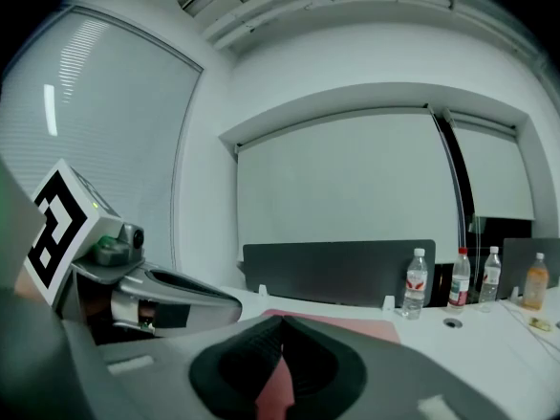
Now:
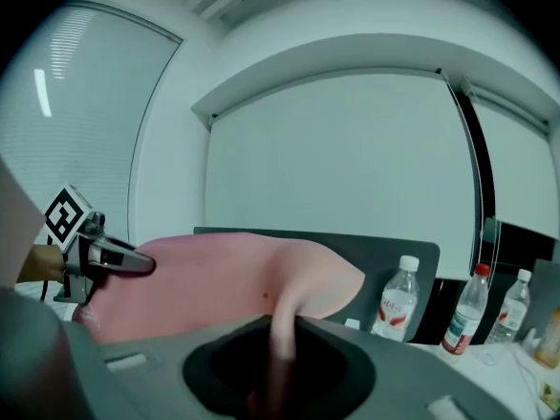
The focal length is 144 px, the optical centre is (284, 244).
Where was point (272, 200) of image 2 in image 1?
[308, 220]
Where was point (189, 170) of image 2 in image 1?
[222, 195]
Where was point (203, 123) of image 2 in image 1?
[229, 152]
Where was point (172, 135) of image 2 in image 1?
[206, 162]
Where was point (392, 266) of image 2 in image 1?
[407, 256]
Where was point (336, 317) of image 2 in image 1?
[375, 297]
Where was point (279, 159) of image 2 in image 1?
[310, 187]
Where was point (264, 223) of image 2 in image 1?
[302, 238]
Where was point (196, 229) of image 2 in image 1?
[245, 246]
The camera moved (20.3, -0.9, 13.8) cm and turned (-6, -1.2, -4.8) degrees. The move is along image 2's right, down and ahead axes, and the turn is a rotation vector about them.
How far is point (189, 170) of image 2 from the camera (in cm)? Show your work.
In image 1: (222, 195)
Lens distortion: too large to triangulate
Depth ≈ 70.8 cm
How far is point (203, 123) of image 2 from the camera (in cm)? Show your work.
In image 1: (229, 152)
Lens distortion: too large to triangulate
Depth ≈ 69.7 cm
